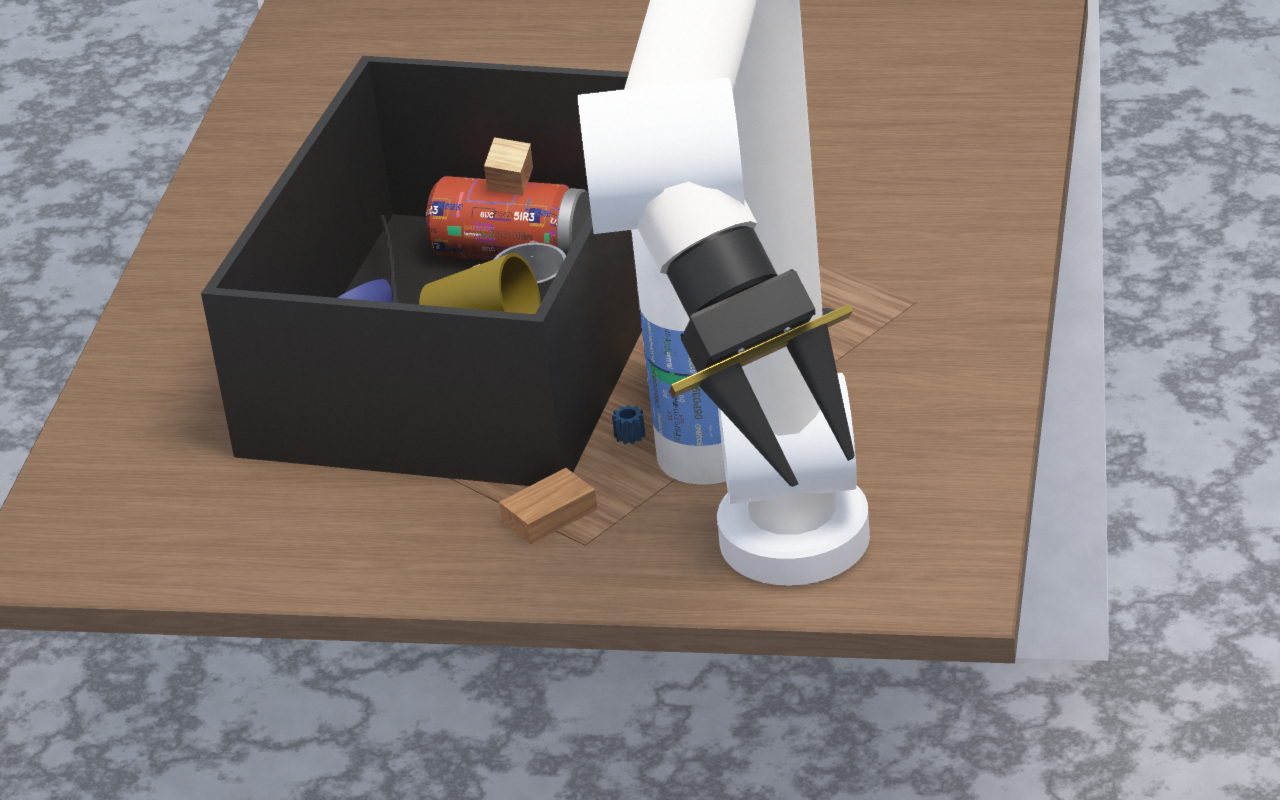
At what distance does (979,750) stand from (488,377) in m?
1.251

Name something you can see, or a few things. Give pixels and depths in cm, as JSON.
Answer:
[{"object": "cube", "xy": [508, 166], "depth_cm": 302.0}, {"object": "gear", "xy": [628, 424], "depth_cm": 283.3}]

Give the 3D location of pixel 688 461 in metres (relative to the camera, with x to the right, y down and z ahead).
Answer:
(0.040, 0.051, 2.776)

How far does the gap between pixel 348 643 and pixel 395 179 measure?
106.1cm

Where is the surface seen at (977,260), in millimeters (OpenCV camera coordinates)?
(306, -126, 3027)

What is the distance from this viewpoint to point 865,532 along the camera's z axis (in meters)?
2.681

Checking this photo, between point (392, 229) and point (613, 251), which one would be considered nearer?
point (613, 251)

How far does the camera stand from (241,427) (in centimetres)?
285.9

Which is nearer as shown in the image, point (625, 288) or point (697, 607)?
point (697, 607)

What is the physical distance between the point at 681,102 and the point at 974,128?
107.9 cm

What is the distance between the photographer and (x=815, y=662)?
3967 mm

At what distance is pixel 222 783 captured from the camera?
12.755 feet

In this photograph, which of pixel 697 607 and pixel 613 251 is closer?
pixel 697 607

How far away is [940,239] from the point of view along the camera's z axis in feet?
10.042

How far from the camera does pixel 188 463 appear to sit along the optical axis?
288.2 centimetres

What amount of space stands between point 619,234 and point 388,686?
1.250 m

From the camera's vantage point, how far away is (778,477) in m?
2.617

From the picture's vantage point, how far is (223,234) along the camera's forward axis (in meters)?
3.184
